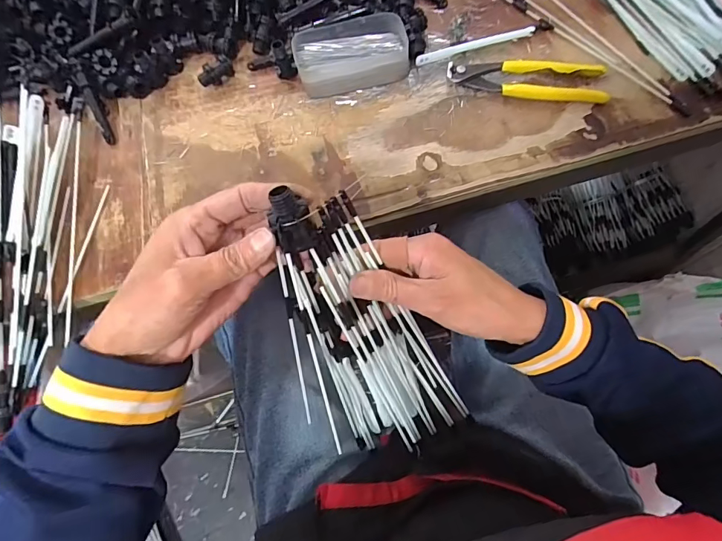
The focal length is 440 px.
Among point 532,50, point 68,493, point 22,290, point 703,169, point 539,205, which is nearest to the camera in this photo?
point 68,493

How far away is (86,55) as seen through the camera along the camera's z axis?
0.481 meters

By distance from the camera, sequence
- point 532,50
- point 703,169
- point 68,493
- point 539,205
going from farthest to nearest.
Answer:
point 539,205 > point 703,169 > point 532,50 > point 68,493

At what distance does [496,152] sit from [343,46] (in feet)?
0.660

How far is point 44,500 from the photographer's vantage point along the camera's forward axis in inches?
9.95

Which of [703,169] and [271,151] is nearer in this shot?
[271,151]

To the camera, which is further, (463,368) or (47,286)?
(463,368)

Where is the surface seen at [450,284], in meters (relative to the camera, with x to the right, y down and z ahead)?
(0.060, 0.009, 0.284)

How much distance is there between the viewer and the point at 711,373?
304 mm

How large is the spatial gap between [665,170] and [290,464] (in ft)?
2.974

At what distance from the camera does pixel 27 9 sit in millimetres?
498

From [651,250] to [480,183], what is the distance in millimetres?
718

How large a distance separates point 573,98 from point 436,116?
141mm

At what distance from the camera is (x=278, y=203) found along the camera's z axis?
0.831 feet

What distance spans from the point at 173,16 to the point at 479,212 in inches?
15.91

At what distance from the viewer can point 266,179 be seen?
446mm

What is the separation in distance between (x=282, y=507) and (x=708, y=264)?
2.861ft

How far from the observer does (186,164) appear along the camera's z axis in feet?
1.515

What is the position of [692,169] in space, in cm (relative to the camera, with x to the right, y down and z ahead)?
(64.8, -19.8, 79.6)

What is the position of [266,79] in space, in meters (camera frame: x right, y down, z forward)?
(-0.103, -0.212, 0.494)

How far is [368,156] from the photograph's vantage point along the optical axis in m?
0.441

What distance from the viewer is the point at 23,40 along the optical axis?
500mm
